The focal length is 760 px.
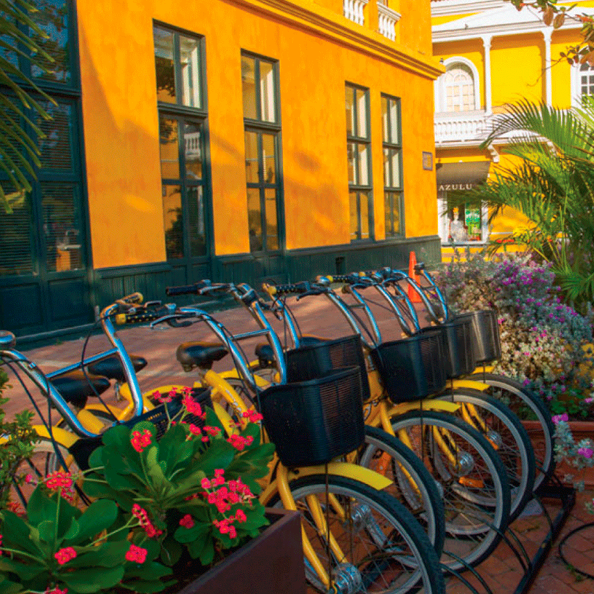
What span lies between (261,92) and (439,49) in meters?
15.8

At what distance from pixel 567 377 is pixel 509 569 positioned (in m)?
1.63

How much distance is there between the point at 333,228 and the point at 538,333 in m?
10.0

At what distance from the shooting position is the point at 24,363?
2292 mm

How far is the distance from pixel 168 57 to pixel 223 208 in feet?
7.51

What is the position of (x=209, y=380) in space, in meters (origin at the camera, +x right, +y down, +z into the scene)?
(-0.35, 0.34, 3.03)

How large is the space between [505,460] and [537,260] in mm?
2686

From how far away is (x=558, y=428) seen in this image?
3021 mm

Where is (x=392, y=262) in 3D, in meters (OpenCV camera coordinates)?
(2.07, -0.76, 16.44)

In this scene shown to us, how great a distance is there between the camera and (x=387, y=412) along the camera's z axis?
3.28 metres

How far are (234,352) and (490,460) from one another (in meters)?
1.15

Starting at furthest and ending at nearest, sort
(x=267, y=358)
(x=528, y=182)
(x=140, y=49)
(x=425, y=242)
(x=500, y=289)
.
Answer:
(x=425, y=242)
(x=140, y=49)
(x=528, y=182)
(x=500, y=289)
(x=267, y=358)

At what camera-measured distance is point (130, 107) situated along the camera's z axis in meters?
9.83

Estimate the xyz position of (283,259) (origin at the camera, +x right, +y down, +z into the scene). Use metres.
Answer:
(-0.23, -0.65, 12.99)

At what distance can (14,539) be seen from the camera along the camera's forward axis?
1.57m

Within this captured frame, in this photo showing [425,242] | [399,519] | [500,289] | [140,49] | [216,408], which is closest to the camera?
[399,519]

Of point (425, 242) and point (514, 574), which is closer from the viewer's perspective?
point (514, 574)

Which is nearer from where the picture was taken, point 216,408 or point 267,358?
point 216,408

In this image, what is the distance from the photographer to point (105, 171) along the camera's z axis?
9490 mm

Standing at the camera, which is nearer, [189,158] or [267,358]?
[267,358]

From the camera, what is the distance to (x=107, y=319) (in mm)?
2765

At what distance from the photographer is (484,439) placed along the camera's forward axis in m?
3.09

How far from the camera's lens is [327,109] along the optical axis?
1418cm
